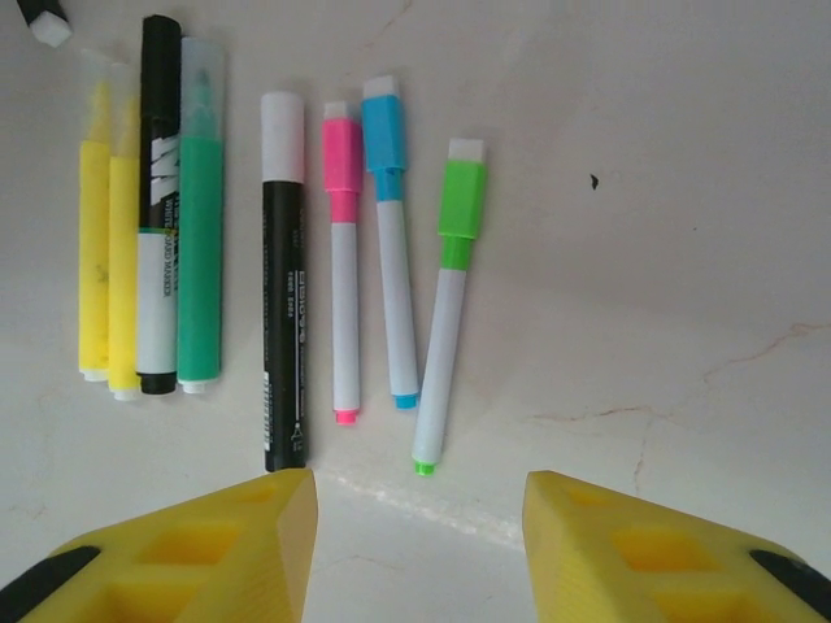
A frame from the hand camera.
Would cropping away the right half of this picture keep the white cap at (283, 136) in view? yes
Would moving the gripper leftward in the image take it from the white cap at (283, 136) toward the green cap at (462, 201)? no
